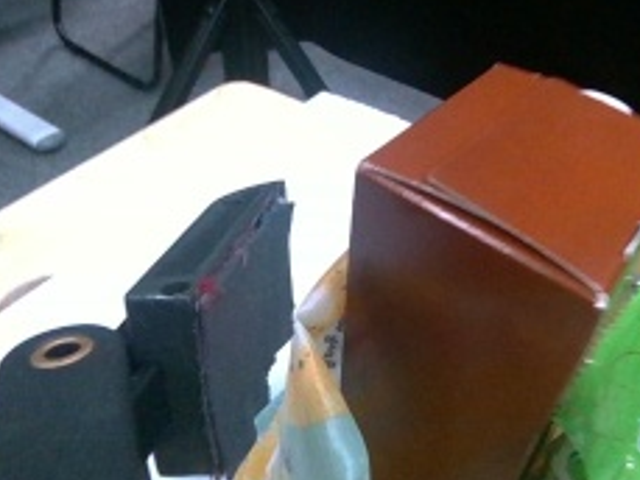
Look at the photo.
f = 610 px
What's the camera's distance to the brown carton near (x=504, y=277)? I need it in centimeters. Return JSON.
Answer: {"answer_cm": 10.4}
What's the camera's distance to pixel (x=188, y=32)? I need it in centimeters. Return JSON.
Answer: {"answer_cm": 137.4}
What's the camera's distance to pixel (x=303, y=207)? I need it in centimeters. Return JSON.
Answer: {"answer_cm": 39.5}
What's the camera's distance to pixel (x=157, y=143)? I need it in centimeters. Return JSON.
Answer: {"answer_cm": 45.4}
